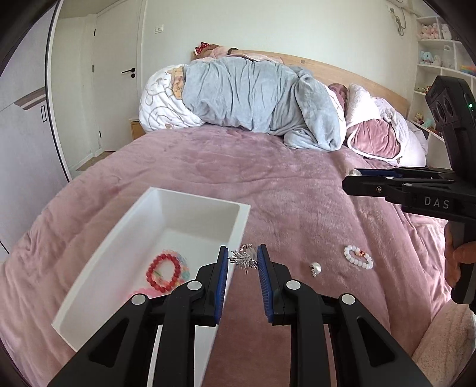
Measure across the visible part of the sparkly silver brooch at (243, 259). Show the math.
Real size ≈ 1.5 cm
Edges: (236, 264), (256, 252)
Size in pixels = sqrt((256 - 236)^2 + (264 - 252)^2) = 23 px
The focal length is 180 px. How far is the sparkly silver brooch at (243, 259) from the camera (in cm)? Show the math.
Depth = focal length * real size / size in pixels = 180 * 1.5 / 23 = 11.7 cm
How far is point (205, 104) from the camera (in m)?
0.790
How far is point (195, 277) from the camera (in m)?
0.283
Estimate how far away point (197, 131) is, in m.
0.847
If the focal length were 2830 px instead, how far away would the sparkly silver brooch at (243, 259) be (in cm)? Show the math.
Depth = focal length * real size / size in pixels = 2830 * 1.5 / 23 = 184.6 cm
